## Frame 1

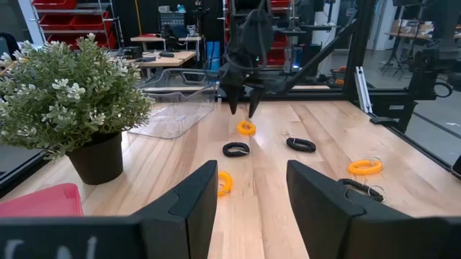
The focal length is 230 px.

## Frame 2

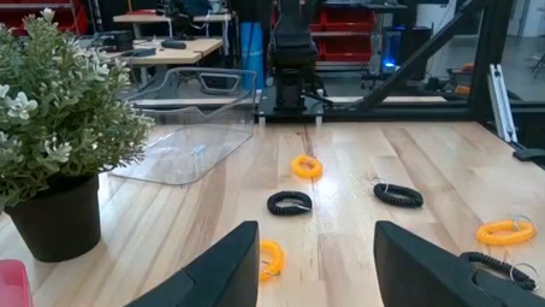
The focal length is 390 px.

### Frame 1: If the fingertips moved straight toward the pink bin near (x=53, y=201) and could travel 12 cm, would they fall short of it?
yep

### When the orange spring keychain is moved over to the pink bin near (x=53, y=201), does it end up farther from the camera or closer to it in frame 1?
closer

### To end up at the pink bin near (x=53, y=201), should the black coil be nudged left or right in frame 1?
left

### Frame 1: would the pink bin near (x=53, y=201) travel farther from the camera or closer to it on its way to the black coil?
farther

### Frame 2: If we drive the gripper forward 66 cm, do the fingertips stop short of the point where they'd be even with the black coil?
nope

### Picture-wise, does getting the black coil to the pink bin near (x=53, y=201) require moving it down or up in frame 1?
down

